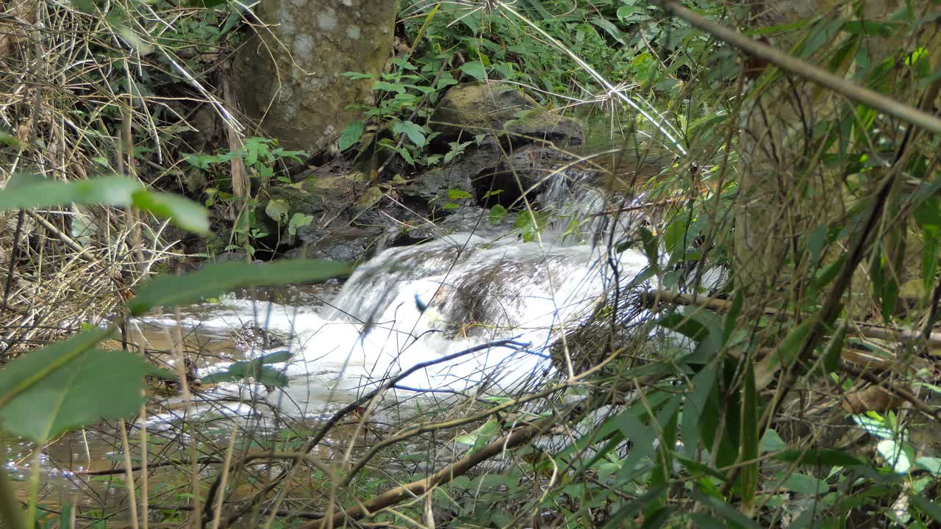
The depth at the wet rock at (501, 117) is 3.10 m.
From the viewpoint of this photo, pixel (253, 98) is 3.67 m away.
Measured from the camera, the green leaf at (229, 281) is 0.66 m away.
The 3D distance between pixel (420, 177) and the green leaf at (229, 281) comes to 2.99 m.
Looking through the camera, pixel (420, 177) is about 3.64 m away.
Depth-wise, of pixel (99, 269) and pixel (295, 13), the nearer is pixel (99, 269).
The distance of pixel (253, 98) from the wet rock at (501, 117) is about 1.02 m.
